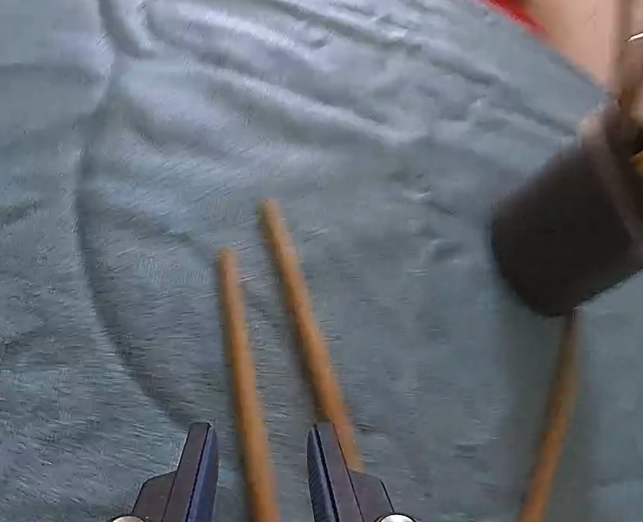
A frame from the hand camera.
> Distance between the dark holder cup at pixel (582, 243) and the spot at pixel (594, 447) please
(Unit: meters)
0.113m
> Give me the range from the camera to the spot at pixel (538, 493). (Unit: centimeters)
18.3cm
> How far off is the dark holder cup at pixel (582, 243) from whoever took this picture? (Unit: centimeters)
19.6cm
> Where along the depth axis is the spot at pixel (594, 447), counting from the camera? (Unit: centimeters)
21.4cm
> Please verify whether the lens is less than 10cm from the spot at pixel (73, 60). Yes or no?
no
